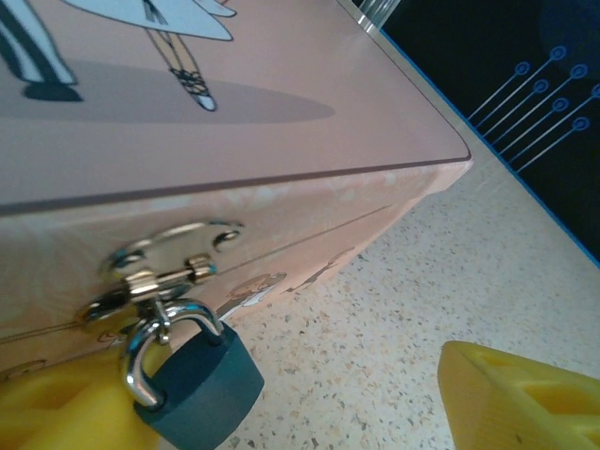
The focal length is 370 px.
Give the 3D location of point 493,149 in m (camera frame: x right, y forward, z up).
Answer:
(0.292, 0.549, 0.113)

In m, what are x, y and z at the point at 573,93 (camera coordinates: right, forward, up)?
(0.361, 0.480, 0.174)

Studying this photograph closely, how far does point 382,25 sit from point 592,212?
17.17 inches

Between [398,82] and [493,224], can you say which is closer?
[398,82]

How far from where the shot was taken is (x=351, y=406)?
5.67 inches

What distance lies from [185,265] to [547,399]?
0.239 feet

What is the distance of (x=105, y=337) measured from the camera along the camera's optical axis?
7.3 cm

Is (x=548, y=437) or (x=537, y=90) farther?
(x=537, y=90)

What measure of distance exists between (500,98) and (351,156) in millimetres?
567

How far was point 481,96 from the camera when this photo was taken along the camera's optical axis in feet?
1.823

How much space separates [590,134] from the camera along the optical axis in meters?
0.475

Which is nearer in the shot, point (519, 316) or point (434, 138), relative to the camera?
point (434, 138)

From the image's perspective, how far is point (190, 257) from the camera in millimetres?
65

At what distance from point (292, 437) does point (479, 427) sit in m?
0.071

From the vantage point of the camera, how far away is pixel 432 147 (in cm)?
11.1

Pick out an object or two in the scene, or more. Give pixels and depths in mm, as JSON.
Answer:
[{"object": "silver hasp", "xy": [173, 258], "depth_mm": 61}]

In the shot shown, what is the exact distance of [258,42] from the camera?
0.093m

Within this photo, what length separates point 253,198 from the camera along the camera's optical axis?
61mm
